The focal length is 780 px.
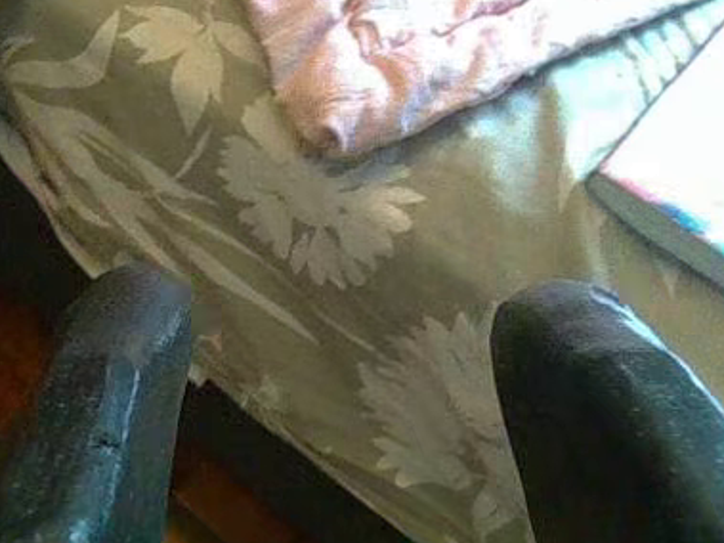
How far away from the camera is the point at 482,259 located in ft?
1.179

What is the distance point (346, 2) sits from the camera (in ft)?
1.244

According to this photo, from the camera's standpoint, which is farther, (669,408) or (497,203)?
(497,203)

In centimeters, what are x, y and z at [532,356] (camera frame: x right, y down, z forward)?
(2.0, 1.0, 9.3)

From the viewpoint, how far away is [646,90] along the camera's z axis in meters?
0.408

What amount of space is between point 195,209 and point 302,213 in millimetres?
75

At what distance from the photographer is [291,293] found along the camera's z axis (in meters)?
0.426

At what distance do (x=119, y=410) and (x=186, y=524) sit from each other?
0.642 meters

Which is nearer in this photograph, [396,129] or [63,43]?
[396,129]

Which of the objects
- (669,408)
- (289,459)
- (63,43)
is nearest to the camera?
(669,408)

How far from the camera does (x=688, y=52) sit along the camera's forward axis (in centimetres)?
44.2

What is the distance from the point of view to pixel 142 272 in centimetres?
9.5

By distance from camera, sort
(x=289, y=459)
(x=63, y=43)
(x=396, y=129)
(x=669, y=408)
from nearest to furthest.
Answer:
1. (x=669, y=408)
2. (x=396, y=129)
3. (x=63, y=43)
4. (x=289, y=459)

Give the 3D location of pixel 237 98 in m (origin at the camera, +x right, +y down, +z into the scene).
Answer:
(-0.063, -0.086, 0.383)

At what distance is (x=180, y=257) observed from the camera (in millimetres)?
459

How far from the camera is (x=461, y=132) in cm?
37.2

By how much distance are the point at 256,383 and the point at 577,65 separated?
0.264 m

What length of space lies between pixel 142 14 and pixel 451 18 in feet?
0.527

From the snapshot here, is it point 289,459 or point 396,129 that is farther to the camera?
point 289,459

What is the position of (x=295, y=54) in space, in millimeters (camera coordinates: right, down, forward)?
(-32, -103, 366)

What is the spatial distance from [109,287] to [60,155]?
42.0cm

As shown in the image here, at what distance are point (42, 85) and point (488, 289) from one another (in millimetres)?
287

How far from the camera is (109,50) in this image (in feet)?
1.326
